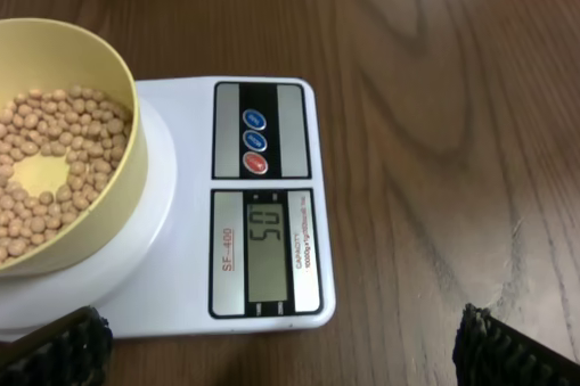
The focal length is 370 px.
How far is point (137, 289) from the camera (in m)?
0.179
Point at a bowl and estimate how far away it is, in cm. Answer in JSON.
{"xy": [1, 58], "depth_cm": 17.9}
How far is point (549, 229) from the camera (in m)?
0.211
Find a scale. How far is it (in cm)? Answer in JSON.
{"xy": [213, 263], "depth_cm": 18.6}
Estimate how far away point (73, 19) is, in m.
0.290
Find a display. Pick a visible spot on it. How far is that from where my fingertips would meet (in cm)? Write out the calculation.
Where the fingertips would meet: pixel (282, 334), depth ~ 9.5 cm
Display: pixel (264, 219), depth ~ 19.8 cm
Forward = object depth - fingertip depth = 19.8 - 9.5 = 10.3 cm
Right of the fingertips ~ -1.0 cm
Down from the fingertips ~ -2.5 cm
Straight-line distance = sqrt(forward**2 + right**2 + down**2) = sqrt(10.3**2 + (-1.0)**2 + (-2.5)**2) = 10.6 cm
